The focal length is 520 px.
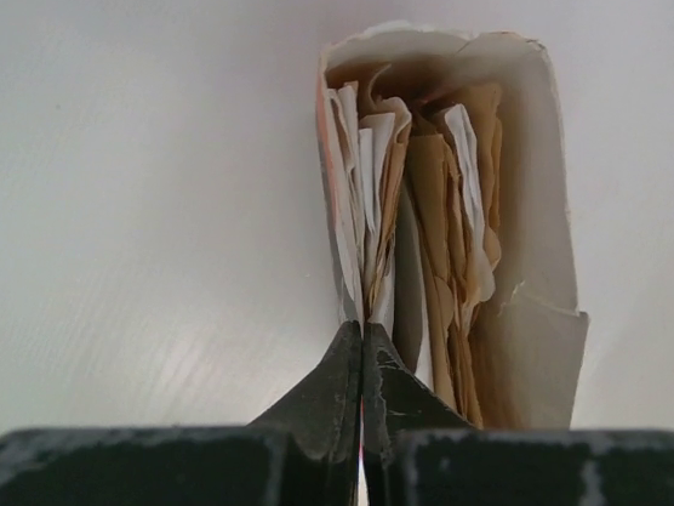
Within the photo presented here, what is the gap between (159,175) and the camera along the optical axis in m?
0.248

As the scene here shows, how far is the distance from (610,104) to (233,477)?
0.276m

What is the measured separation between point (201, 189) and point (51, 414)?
13.7 centimetres

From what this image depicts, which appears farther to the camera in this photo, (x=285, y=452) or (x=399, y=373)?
(x=399, y=373)

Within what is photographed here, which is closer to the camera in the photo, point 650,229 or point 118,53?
point 118,53

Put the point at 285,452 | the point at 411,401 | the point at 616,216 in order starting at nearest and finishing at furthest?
1. the point at 285,452
2. the point at 411,401
3. the point at 616,216

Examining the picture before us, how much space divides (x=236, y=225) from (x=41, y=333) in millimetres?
108

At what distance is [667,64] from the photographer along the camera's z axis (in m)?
0.250

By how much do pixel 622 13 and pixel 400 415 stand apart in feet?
0.826

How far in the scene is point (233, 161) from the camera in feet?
0.817

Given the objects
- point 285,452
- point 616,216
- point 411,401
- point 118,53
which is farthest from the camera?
point 616,216

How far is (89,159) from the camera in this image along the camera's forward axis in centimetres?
24.6

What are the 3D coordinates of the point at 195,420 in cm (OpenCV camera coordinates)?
(-7.2, 8.6, 27.0)

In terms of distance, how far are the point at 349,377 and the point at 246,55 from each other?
18.7 centimetres

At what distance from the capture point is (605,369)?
27.6cm

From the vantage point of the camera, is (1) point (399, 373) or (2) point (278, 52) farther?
(2) point (278, 52)

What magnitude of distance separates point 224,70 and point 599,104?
7.14 inches

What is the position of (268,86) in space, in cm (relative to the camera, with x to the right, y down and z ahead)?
(-3.1, -7.6, 24.4)

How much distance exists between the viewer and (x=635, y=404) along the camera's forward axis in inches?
11.06

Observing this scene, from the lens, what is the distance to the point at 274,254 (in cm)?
25.7

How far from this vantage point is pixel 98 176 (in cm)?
24.7

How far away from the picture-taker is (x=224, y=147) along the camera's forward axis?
248 millimetres

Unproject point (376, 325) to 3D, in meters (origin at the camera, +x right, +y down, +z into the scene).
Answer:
(0.011, 0.019, 0.138)
